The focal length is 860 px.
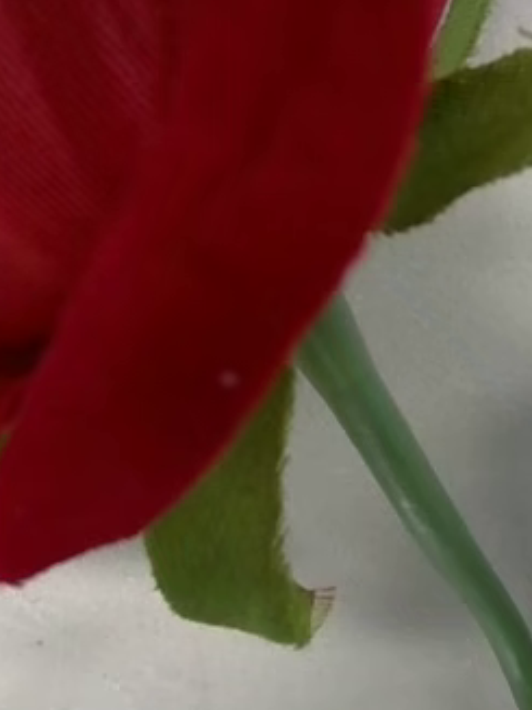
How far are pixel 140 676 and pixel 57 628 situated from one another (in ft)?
0.038

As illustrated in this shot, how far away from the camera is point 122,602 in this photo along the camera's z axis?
103 millimetres

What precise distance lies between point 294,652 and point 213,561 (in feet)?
0.146

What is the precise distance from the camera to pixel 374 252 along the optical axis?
99 millimetres

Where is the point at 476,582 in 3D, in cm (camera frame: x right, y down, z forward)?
(2.5, 2.8, 9.9)

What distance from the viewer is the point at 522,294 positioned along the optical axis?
0.322ft

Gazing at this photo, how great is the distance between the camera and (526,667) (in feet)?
0.327

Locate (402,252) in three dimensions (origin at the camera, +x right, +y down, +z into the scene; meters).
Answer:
(0.016, -0.012, 0.098)

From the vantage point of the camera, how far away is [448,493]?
0.100 m

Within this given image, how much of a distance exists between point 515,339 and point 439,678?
43 mm

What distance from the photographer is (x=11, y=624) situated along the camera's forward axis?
103mm

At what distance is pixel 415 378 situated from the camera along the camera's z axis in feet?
0.326

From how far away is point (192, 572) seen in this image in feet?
0.209

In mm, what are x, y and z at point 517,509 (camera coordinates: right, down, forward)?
(30, 19, 99)

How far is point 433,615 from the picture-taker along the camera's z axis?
101 mm
